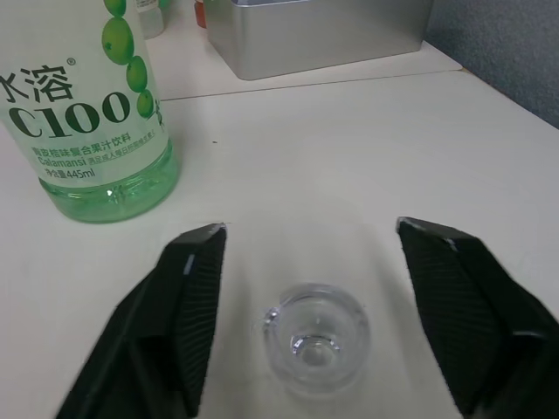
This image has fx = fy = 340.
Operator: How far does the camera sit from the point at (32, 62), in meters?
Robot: 0.114 m
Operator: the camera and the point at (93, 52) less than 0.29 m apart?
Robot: yes
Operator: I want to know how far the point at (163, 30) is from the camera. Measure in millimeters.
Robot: 352 mm
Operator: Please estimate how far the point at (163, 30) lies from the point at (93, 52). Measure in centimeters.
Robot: 27.2 cm
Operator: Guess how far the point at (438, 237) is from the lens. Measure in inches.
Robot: 3.1 in
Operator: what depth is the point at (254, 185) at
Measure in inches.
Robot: 7.1 in
